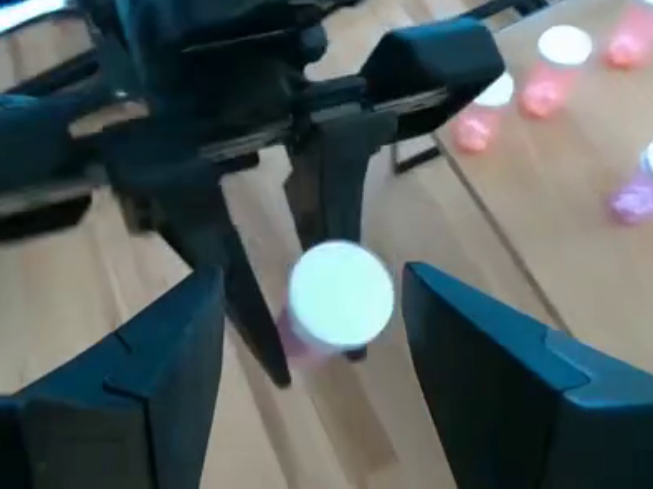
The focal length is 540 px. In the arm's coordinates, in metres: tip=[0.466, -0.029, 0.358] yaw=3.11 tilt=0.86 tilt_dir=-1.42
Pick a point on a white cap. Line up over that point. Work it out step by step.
White cap: at (339, 301)
Going straight down, the gripper lands at: (334, 310)
Gap right in the image ≈ 0.001 m
Gap up in the image ≈ 0.002 m
Image right, in the arm's axes = (cos(yaw), sin(yaw)) = (cos(3.11), sin(3.11)) = (-1.000, 0.032)
Image up, in the arm's axes = (-sin(yaw), cos(yaw)) = (-0.032, -1.000)
Move = gap right × image right + gap up × image up = 0.001 × (-1.000, 0.032) + 0.002 × (-0.032, -1.000) = (-0.001, -0.002) m
New position = tip + move = (0.466, -0.029) + (-0.001, -0.002) = (0.465, -0.031) m
Length of the move = √((-0.001)² + (-0.002)²) = 0.002 m
Lined up already (within 0.02 m)? 0.002 < 0.02, so yes
